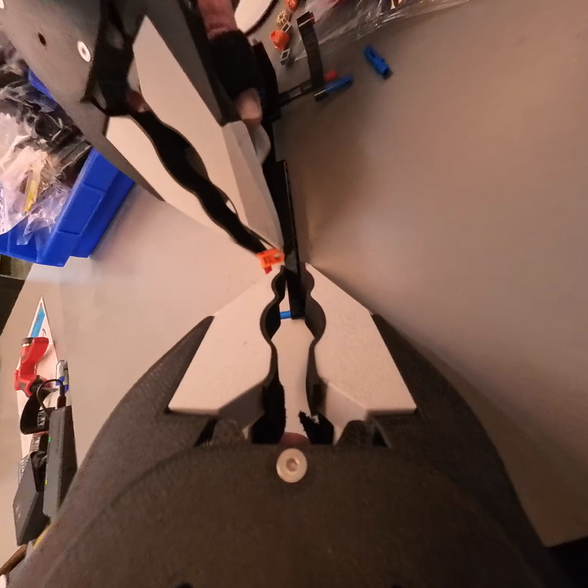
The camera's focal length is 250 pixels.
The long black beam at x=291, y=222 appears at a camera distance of 15.6 centimetres.
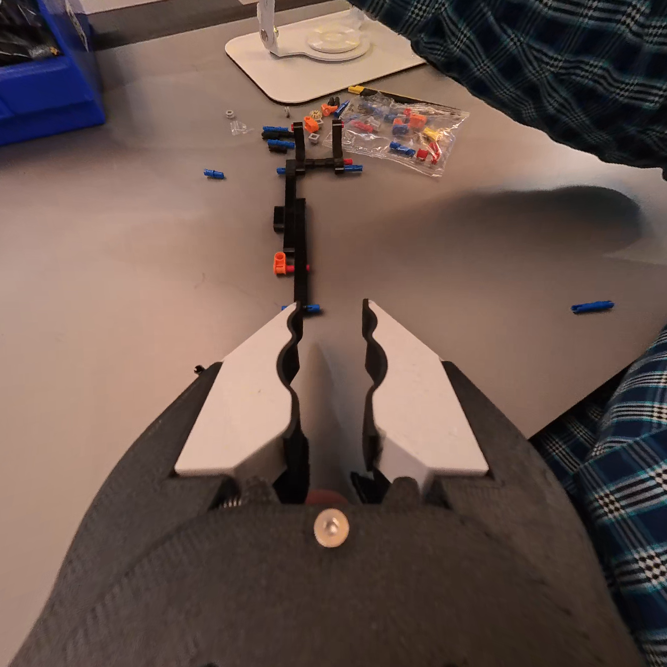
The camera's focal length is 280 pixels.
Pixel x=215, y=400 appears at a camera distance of 7.9 centimetres.
